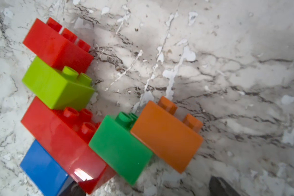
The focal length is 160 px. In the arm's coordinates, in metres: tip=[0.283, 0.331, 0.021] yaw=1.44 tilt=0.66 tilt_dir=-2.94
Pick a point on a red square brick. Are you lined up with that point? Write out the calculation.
Red square brick: pixel (56, 45)
Spot straight below the gripper: (149, 181)
Gap right in the image ≈ -0.052 m
Gap up in the image ≈ 0.079 m
Image right, in the arm's axes = (cos(yaw), sin(yaw)) = (cos(1.44), sin(1.44)) = (0.130, 0.991)
Image up, in the arm's axes = (-sin(yaw), cos(yaw)) = (-0.991, 0.130)
Move = gap right × image right + gap up × image up = -0.052 × (0.130, 0.991) + 0.079 × (-0.991, 0.130) = (-0.085, -0.041) m
Target = tip + move = (0.283, 0.331) + (-0.085, -0.041) = (0.198, 0.290) m
Length of the move = √((-0.085)² + (-0.041)²) = 0.094 m
Lined up (within 0.02 m)? 0.094 ≥ 0.02, so no
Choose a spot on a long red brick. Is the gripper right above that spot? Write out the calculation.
Long red brick: pixel (66, 138)
Spot straight below the gripper: (149, 181)
Gap right in the image ≈ -0.041 m
Gap up in the image ≈ 0.027 m
Image right, in the arm's axes = (cos(yaw), sin(yaw)) = (cos(1.44), sin(1.44)) = (0.130, 0.991)
Image up, in the arm's axes = (-sin(yaw), cos(yaw)) = (-0.991, 0.130)
Move = gap right × image right + gap up × image up = -0.041 × (0.130, 0.991) + 0.027 × (-0.991, 0.130) = (-0.032, -0.037) m
Target = tip + move = (0.283, 0.331) + (-0.032, -0.037) = (0.251, 0.294) m
Length of the move = √((-0.032)² + (-0.037)²) = 0.049 m
Lined up (within 0.02 m)? 0.049 ≥ 0.02, so no
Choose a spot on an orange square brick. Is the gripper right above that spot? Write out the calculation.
Orange square brick: pixel (166, 135)
Spot straight below the gripper: (149, 181)
Gap right in the image ≈ 0.015 m
Gap up in the image ≈ 0.029 m
Image right, in the arm's axes = (cos(yaw), sin(yaw)) = (cos(1.44), sin(1.44)) = (0.130, 0.991)
Image up, in the arm's axes = (-sin(yaw), cos(yaw)) = (-0.991, 0.130)
Move = gap right × image right + gap up × image up = 0.015 × (0.130, 0.991) + 0.029 × (-0.991, 0.130) = (-0.027, 0.019) m
Target = tip + move = (0.283, 0.331) + (-0.027, 0.019) = (0.256, 0.350) m
Length of the move = √((-0.027)² + 0.019²) = 0.033 m
Lined up (within 0.02 m)? 0.033 ≥ 0.02, so no
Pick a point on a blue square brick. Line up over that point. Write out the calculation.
Blue square brick: pixel (44, 168)
Spot straight below the gripper: (149, 181)
Gap right in the image ≈ -0.056 m
Gap up in the image ≈ 0.011 m
Image right, in the arm's axes = (cos(yaw), sin(yaw)) = (cos(1.44), sin(1.44)) = (0.130, 0.991)
Image up, in the arm's axes = (-sin(yaw), cos(yaw)) = (-0.991, 0.130)
Move = gap right × image right + gap up × image up = -0.056 × (0.130, 0.991) + 0.011 × (-0.991, 0.130) = (-0.018, -0.054) m
Target = tip + move = (0.283, 0.331) + (-0.018, -0.054) = (0.265, 0.277) m
Length of the move = √((-0.018)² + (-0.054)²) = 0.057 m
Already lined up (within 0.02 m)? 0.057 ≥ 0.02, so no
